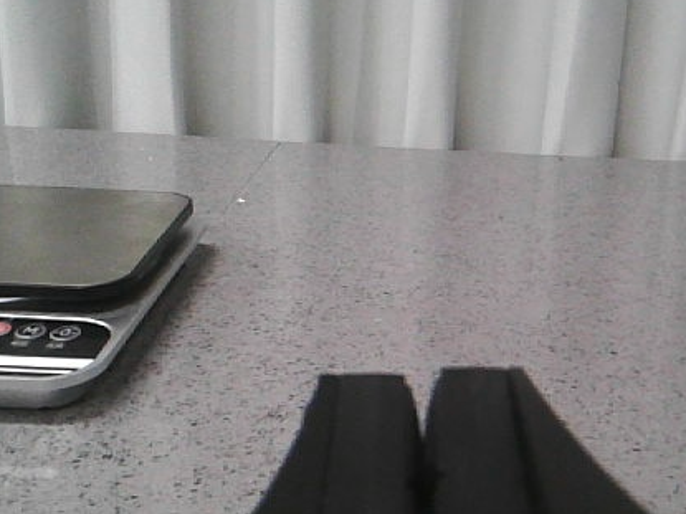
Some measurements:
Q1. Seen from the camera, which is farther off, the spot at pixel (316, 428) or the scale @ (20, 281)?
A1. scale @ (20, 281)

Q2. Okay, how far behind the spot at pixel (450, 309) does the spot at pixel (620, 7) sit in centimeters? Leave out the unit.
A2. 29.2

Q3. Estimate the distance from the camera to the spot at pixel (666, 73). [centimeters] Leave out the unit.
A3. 75.9

